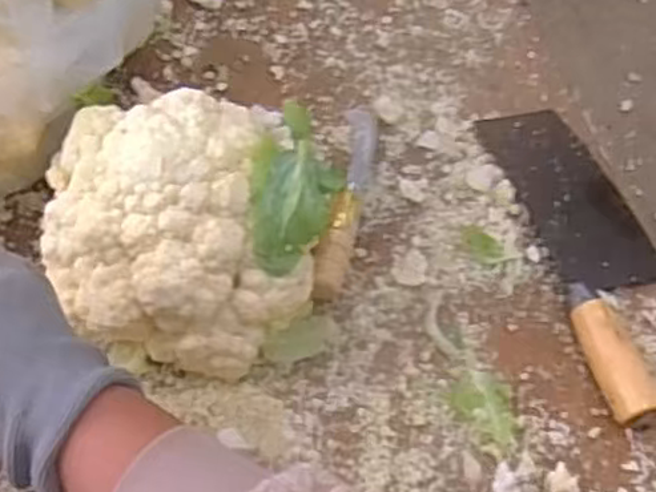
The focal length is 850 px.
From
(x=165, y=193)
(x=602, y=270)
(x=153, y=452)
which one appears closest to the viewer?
(x=153, y=452)

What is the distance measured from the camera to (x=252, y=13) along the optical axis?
731 millimetres

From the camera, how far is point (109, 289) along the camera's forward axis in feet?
1.58

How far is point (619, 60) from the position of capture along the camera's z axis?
1139 mm

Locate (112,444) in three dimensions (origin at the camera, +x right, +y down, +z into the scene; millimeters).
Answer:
(-82, 75, 321)

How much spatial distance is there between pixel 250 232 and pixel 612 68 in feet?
2.62

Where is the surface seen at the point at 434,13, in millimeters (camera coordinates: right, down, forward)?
(93, -202, 744)

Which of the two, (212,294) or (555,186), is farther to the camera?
(555,186)

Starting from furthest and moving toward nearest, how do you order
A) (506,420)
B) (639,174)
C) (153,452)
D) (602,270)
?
(639,174), (602,270), (506,420), (153,452)

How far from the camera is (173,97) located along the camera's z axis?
1.728ft

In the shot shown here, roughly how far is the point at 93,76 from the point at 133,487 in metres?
0.31

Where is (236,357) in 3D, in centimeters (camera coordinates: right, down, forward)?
(-5.6, 6.7, 51.4)

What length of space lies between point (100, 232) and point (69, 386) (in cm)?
16.6

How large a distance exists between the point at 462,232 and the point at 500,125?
109 millimetres

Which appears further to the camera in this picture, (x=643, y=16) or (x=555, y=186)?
(x=643, y=16)

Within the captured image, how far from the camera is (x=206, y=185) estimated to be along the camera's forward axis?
1.578ft

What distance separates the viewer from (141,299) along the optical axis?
0.48 metres

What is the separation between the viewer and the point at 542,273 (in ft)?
1.97

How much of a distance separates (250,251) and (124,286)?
0.245 feet

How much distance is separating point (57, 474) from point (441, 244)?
349 millimetres

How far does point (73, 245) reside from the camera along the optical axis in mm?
491

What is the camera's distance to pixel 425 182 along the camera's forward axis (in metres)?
0.64

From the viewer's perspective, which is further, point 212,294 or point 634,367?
point 634,367
